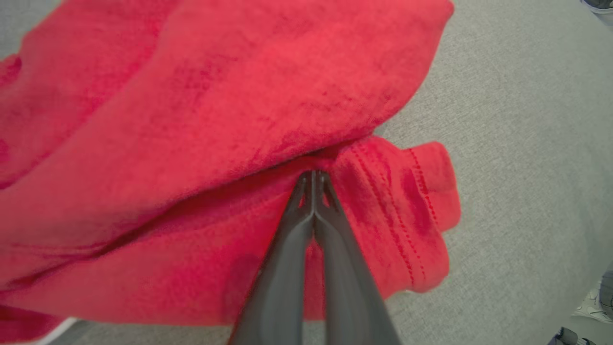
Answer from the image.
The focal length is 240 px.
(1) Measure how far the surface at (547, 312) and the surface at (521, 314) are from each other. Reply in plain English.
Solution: That's roughly 1.9 cm.
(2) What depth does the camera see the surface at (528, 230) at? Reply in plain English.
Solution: Depth: 13.9 cm.
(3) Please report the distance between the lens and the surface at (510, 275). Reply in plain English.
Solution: It's roughly 12.9 cm from the lens.
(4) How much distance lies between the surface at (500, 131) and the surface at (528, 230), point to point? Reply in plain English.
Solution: ~6.6 cm
